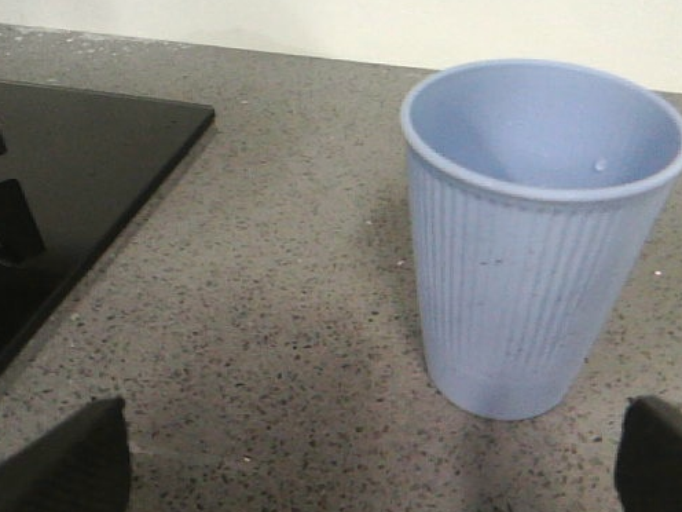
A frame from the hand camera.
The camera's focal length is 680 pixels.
As for the surface at (272, 112) and the surface at (629, 267), the farther away is the surface at (272, 112).
Relative to the camera, the surface at (651, 105) sits at a depth of 20.6 cm.
Straight-line distance, the surface at (629, 267) to the surface at (219, 266): 18.4 cm.
Looking through the camera, the surface at (349, 285) is about 30.2 cm away.
Depth-wise, of the surface at (630, 379) and the surface at (219, 266), the nearer is the surface at (630, 379).
